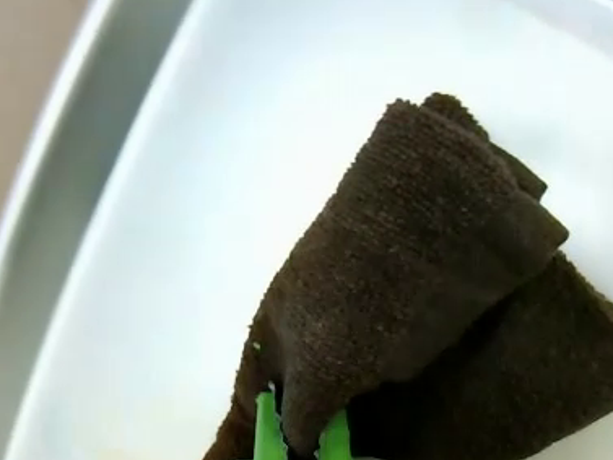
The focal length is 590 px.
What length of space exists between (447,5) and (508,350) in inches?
3.76

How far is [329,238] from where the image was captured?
0.409 ft

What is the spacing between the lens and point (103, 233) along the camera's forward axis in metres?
0.18

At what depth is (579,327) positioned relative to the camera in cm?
12.3

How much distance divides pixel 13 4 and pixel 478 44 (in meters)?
0.16

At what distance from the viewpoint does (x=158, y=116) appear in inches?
6.91

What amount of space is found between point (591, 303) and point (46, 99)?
0.17 m

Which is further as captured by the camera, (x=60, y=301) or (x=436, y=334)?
(x=60, y=301)

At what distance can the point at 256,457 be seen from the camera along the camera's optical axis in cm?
11.4

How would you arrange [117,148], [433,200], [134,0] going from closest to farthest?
[433,200] → [134,0] → [117,148]

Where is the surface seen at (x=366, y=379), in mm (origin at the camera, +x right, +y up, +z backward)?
(13, -31, -121)

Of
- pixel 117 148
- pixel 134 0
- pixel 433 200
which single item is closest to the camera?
pixel 433 200

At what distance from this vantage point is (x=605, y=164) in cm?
15.3

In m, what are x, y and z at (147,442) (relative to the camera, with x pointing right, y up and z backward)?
(-0.053, -0.071, -0.185)

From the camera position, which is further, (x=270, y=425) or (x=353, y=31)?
(x=353, y=31)

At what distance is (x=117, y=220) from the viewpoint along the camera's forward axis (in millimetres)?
181

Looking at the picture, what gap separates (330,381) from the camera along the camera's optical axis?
4.78 inches

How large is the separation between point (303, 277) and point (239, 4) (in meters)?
0.09

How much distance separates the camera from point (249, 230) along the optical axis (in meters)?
0.17

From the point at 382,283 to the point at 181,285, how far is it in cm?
8.0

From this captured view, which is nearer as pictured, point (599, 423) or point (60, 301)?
point (599, 423)

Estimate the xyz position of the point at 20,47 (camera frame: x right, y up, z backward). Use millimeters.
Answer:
(-100, 65, -187)
